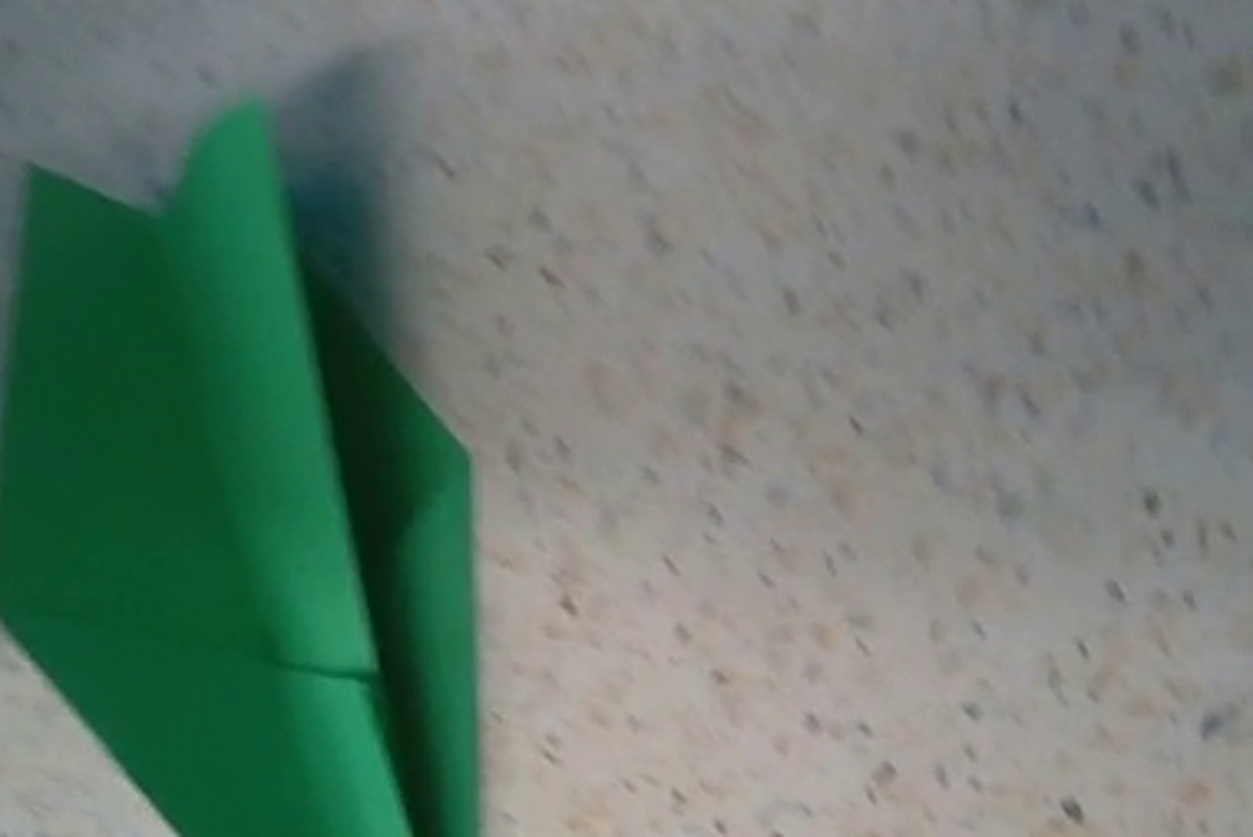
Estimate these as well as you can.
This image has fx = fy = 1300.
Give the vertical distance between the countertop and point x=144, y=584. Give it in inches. 1.3 inches
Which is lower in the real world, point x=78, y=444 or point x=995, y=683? Point x=995, y=683
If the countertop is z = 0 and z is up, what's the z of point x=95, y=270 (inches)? 1.1 inches
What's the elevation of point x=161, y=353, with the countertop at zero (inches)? 0.9 inches
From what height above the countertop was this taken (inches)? 6.7 inches
